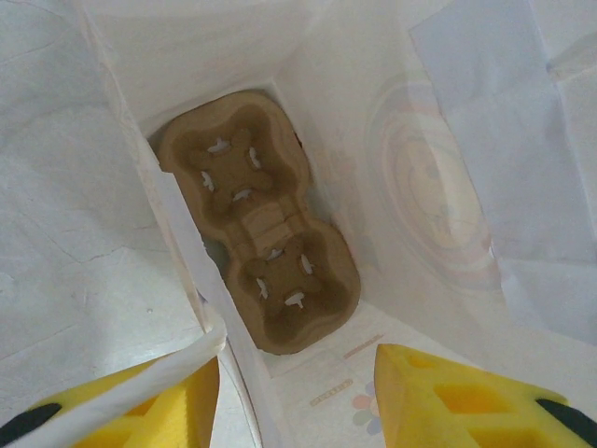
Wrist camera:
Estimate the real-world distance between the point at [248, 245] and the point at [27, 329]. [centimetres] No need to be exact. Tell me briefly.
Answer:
About 19 centimeters apart.
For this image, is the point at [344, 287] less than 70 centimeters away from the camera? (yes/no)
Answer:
yes
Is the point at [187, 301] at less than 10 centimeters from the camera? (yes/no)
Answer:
no
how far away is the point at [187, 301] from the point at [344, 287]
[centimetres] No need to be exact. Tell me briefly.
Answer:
Looks like 14 centimeters.
